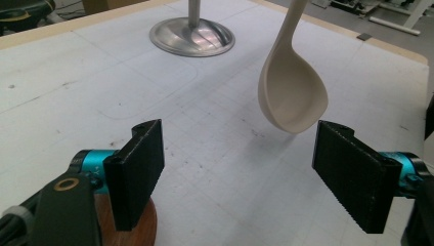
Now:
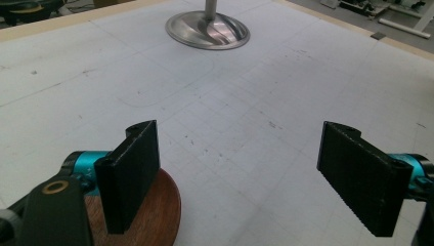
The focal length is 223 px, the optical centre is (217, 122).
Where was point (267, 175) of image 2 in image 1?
[247, 186]
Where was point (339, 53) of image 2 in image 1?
[324, 56]
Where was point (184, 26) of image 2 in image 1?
[169, 33]
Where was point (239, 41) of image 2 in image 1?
[223, 47]
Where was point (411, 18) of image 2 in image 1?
[402, 16]
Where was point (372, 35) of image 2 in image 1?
[358, 36]
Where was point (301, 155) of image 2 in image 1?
[282, 163]
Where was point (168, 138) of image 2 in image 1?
hidden
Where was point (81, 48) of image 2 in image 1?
[62, 60]
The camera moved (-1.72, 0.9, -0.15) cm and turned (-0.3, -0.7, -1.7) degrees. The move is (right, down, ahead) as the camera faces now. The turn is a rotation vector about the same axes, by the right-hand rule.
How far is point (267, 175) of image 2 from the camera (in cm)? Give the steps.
In image 1: (247, 186)
Lens distortion: small
Corrected for the turn = (247, 186) rotated by (0.3, 0.7, 1.7) degrees = (248, 186)
Shift in x = 248 - 267 = -19 px
Pixels from centre = 248 - 217 = 31 px
Depth = (focal length × move right - pixels from centre × move ahead) / shift = (223 × (-1.72) - 31 × (-0.15)) / (-19) = (-383.56 - (-4.65)) / (-19) = -378.91 / (-19) = 19.9 cm
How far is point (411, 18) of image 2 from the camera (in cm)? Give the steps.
In image 1: (402, 16)
Lens distortion: small
Corrected for the turn = (402, 16) rotated by (0.3, 0.7, 1.7) degrees = (410, 19)
Shift in x = 410 - 411 = -1 px, too small to triangulate
Depth by eye ≈ 235.1 cm
